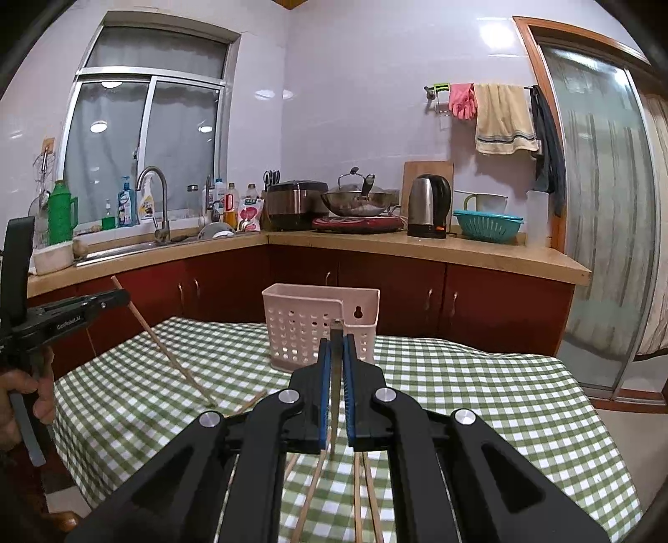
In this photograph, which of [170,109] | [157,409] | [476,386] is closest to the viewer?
[157,409]

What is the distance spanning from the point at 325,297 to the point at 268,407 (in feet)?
1.221

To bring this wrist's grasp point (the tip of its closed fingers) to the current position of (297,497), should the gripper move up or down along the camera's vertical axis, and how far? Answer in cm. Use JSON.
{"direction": "down", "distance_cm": 18.8}

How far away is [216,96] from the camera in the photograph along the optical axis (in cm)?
133.6

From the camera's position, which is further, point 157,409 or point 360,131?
point 360,131

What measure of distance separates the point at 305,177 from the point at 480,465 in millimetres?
1724

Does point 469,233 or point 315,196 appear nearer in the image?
point 469,233

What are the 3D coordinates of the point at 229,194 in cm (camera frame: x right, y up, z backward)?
(-58.0, 47.4, -125.7)

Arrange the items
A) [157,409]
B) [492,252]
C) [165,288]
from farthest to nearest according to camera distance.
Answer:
[165,288] → [492,252] → [157,409]

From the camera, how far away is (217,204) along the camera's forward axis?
1.257 m

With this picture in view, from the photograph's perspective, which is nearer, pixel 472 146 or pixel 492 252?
pixel 492 252

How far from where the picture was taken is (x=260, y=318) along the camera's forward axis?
1078mm

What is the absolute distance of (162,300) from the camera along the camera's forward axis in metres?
0.707

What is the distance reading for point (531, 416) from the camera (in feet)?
0.869

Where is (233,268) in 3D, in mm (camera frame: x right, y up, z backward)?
(-395, 51, -937)

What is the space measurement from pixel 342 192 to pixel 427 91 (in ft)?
2.368

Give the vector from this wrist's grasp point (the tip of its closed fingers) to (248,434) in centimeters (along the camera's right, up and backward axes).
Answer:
(-2.5, -0.4, 7.2)

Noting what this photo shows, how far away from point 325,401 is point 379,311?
2.427 ft

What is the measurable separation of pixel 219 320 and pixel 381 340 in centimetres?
64.9

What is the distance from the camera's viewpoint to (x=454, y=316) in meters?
0.657

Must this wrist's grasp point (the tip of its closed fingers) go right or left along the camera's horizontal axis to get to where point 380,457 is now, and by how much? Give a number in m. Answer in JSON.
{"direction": "right", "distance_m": 0.052}

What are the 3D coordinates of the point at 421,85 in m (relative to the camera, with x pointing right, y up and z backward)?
(0.450, 1.026, -0.995)

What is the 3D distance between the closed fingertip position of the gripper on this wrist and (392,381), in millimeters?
322

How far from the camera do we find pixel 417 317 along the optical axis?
72.8cm

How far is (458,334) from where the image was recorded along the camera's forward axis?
2.157 ft

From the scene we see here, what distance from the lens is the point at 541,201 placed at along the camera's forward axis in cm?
66.0

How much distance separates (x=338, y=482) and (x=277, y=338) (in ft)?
0.854
